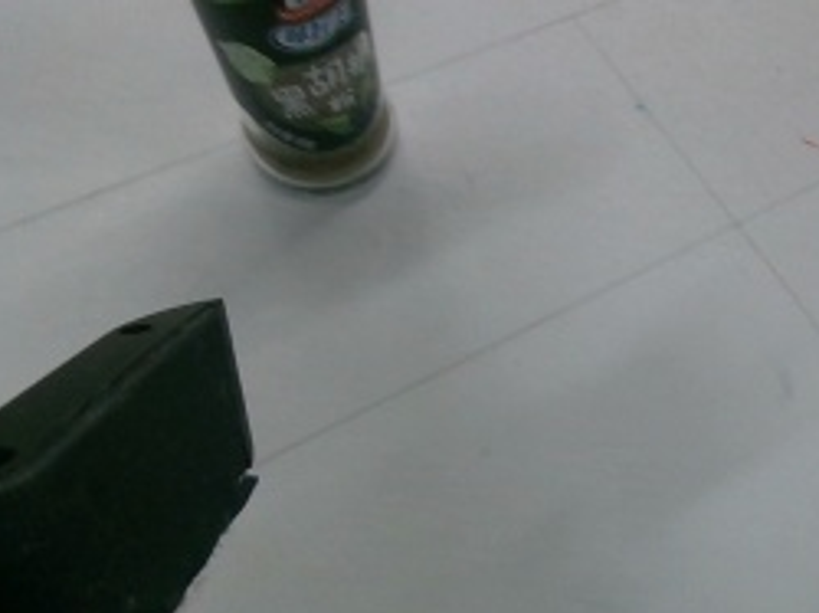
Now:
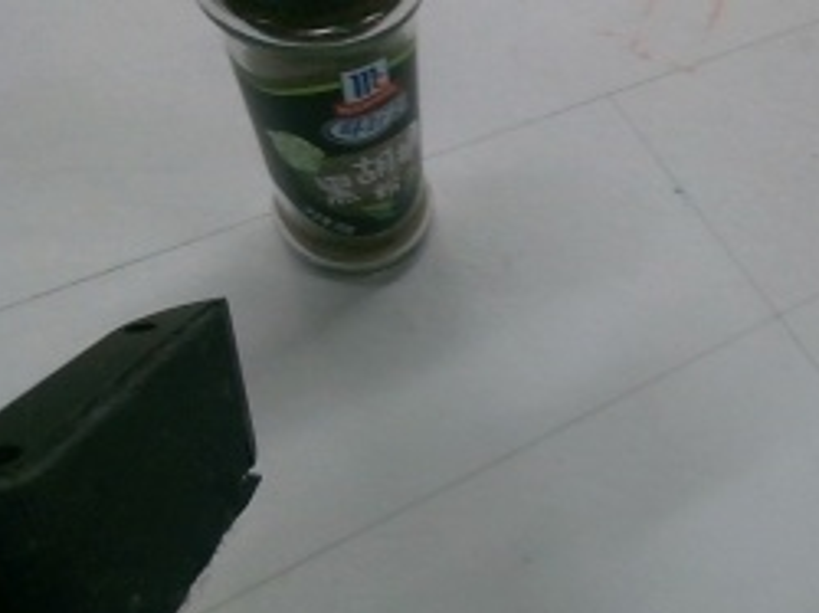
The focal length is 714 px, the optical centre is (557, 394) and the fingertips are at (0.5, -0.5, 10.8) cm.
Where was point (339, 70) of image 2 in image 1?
out of view
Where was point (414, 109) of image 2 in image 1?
[361, 21]
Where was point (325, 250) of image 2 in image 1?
[291, 169]
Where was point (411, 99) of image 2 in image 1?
[356, 10]
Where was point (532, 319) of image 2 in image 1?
[493, 232]
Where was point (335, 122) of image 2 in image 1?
[280, 29]
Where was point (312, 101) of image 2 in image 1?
[256, 8]
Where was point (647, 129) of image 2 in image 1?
[609, 48]
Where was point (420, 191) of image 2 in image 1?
[380, 108]
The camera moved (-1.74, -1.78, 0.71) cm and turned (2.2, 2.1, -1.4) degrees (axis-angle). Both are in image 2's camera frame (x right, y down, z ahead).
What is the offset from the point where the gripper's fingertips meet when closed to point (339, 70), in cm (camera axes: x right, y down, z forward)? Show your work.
In image 1: out of view, so can't triangulate
Depth ≈ 13.2 cm
Right of the camera = (x - centre x) × depth / focal length = (339 - 557) × 13.2 / 714 = -4.0 cm
Down from the camera = (y - centre y) × depth / focal length = (70 - 394) × 13.2 / 714 = -6.0 cm
Offset = (right, down, depth) - fingertips = (-4.0, -6.0, 13.2) - (0.5, -0.5, 10.8) = (-4.5, -5.5, 2.4) cm
Between the fingers? no
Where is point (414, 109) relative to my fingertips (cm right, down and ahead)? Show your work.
In image 1: (361, 21)
Lens distortion: small
Without the rotation = (361, 21) rotated by (-2.2, -2.1, 1.4) degrees = (345, 47)
Disparity in x = 345 - 414 = -69 px
Pixels from centre = 345 - 557 = -212 px
Depth = (focal length × move right - pixels from centre × move ahead) / disparity = (714 × (-1.74) - (-212) × 0.71) / (-69) = (-1242.36 - (-150.52)) / (-69) = -1091.84 / (-69) = 15.8 cm
Right of the camera = (x - centre x) × depth / focal length = (414 - 557) × 15.8 / 714 = -3.2 cm
Down from the camera = (y - centre y) × depth / focal length = (109 - 394) × 15.8 / 714 = -6.3 cm
Offset = (right, down, depth) - fingertips = (-3.2, -6.3, 15.8) - (0.5, -0.5, 10.8) = (-3.7, -5.8, 5.0) cm
Between the fingers? no
